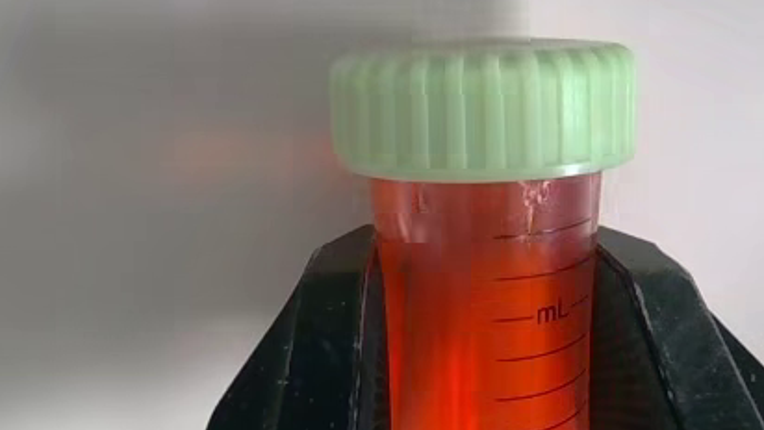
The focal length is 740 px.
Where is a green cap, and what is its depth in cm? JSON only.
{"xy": [479, 110], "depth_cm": 7.3}
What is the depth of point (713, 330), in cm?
7.0
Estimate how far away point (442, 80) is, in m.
0.073
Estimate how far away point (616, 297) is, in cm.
7.9
